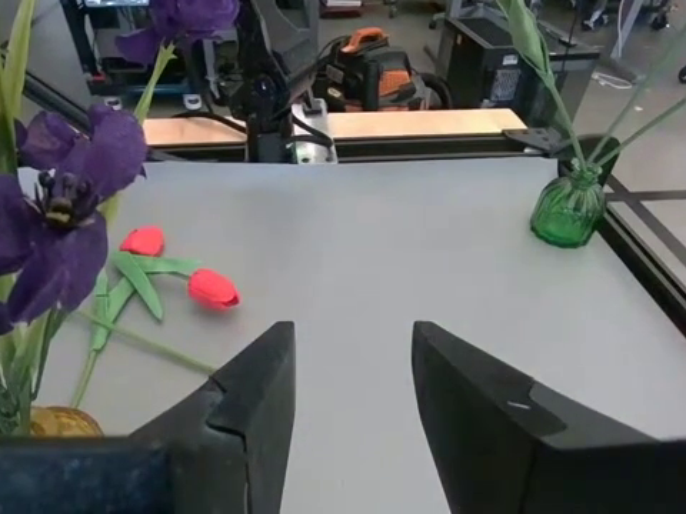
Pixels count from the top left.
Tell me how far it is between the stem seen at (163, 350) and the green vase seen at (566, 214).
A straight line from the stem seen at (163, 350) to the green vase seen at (566, 214) would be 16.4 in long.
Give me the width of the green vase, please.
From the image, the width of the green vase is estimated at 2.5 in.
Tell me which of the stem seen at (163, 350) and the green vase sits nearer to the lens.
Out of the stem seen at (163, 350) and the green vase, closest to the camera is the stem.
